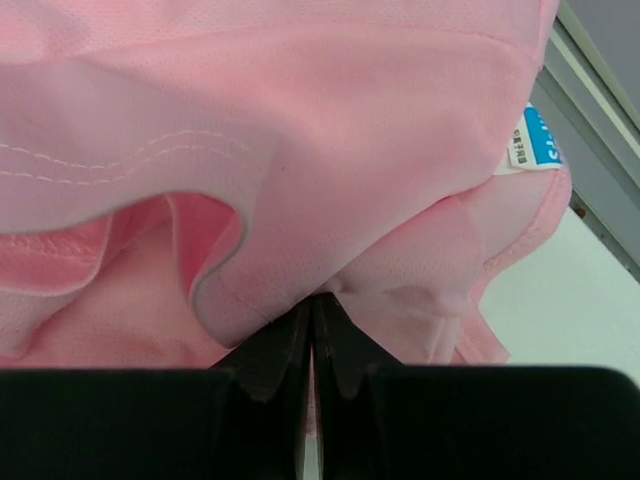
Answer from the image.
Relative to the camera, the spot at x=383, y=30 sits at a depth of 4.8 inches.
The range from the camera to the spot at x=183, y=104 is 4.6 inches.
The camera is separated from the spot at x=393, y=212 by 5.1 inches.
